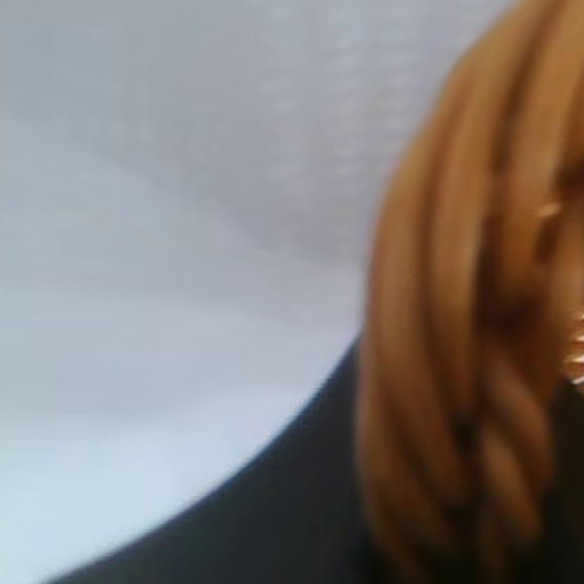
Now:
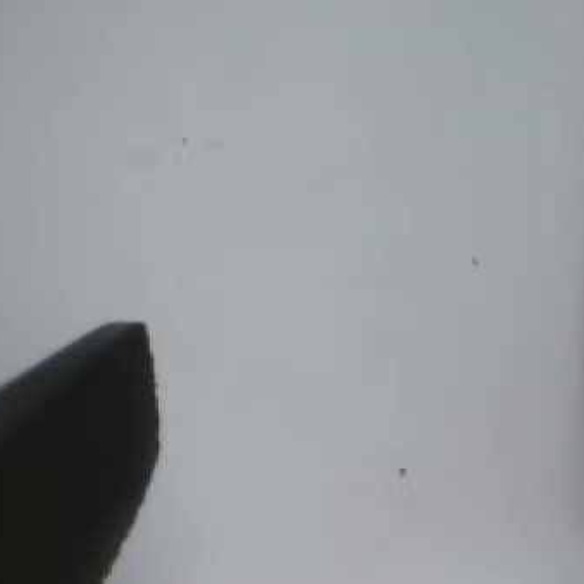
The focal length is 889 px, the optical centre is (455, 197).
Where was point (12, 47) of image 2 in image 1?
out of view
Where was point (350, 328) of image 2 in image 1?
out of view
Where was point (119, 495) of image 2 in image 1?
on the gripper
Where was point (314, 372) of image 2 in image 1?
out of view
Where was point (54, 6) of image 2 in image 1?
out of view
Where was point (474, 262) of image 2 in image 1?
out of view
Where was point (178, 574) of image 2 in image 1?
out of view
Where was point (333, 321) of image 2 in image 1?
out of view
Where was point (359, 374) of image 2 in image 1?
out of view
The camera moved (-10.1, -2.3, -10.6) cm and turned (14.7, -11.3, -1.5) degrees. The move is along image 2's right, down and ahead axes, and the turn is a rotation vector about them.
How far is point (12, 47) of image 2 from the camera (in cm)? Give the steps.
In image 1: out of view, so can't triangulate
Depth ≈ 27.3 cm
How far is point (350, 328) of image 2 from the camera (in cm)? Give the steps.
In image 1: out of view, so can't triangulate
Depth ≈ 30.1 cm
